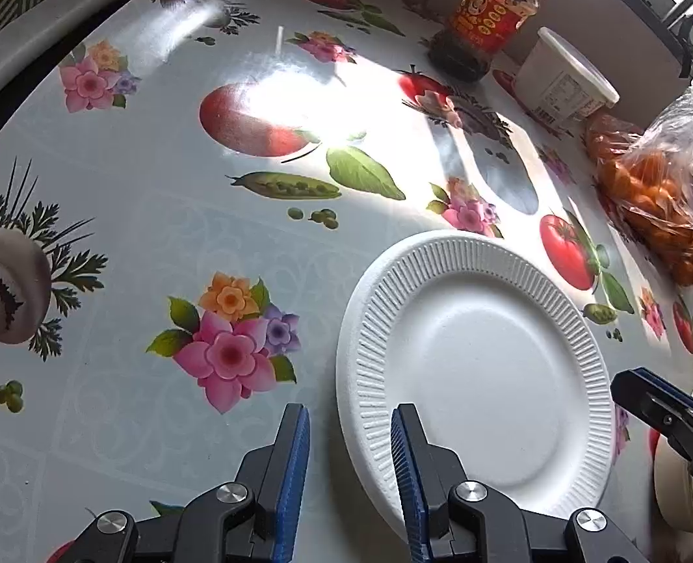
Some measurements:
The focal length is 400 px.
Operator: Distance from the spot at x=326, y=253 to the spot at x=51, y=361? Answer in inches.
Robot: 5.2 inches.
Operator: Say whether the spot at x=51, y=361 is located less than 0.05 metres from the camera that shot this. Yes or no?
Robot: No.
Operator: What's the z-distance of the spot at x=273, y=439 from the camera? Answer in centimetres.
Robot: 14.2 centimetres.
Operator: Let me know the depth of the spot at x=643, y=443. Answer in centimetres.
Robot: 22.6 centimetres.
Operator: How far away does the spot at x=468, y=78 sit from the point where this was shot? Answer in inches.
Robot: 14.1 inches.
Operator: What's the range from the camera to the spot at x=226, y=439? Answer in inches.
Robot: 5.3 inches.
